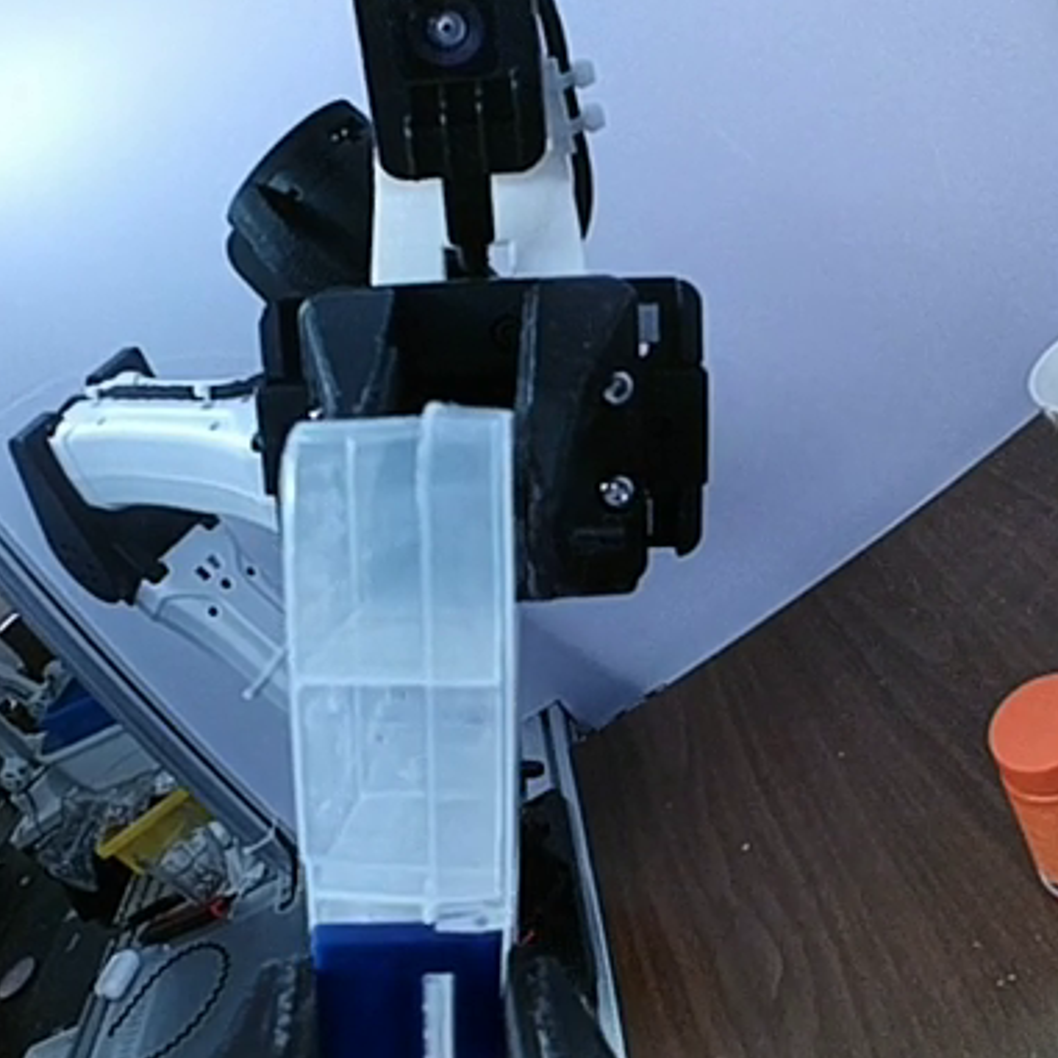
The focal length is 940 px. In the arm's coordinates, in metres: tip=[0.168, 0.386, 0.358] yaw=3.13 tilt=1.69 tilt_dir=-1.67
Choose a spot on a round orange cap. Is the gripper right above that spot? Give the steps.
Round orange cap: at (1053, 731)
Going straight down, the gripper lands at: (412, 1000)
Offset right in the picture ≈ 0.150 m
Offset up in the picture ≈ 0.195 m
Picture right, in the arm's axes = (cos(yaw), sin(yaw)) = (cos(3.13), sin(3.13)) = (-1.000, 0.012)
Picture up, in the arm's axes = (-sin(yaw), cos(yaw)) = (-0.012, -1.000)
Move = offset right × picture right + offset up × picture up = 0.150 × (-1.000, 0.012) + 0.195 × (-0.012, -1.000) = (-0.152, -0.193) m
New position = tip + move = (0.168, 0.386) + (-0.152, -0.193) = (0.016, 0.193) m
Distance to move = √((-0.152)² + (-0.193)²) = 0.246 m
Lined up (within 0.02 m)? 0.246 ≥ 0.02, so no
